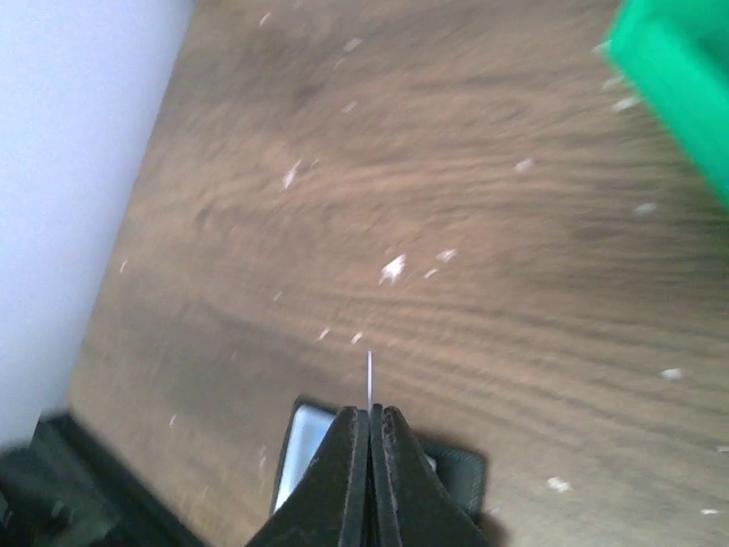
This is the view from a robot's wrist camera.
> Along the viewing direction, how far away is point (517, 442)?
From the lens, point (517, 442) is about 243 millimeters away.
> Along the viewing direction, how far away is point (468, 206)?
From the lens, point (468, 206) is about 299 millimeters away.
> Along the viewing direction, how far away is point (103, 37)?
From the lens, point (103, 37) is about 650 millimeters away.
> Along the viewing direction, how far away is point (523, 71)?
From the lens, point (523, 71) is about 299 millimeters away.
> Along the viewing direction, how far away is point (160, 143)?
From the lens, point (160, 143) is about 630 millimeters away.
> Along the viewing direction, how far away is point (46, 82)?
From the lens, point (46, 82) is about 606 millimeters away.
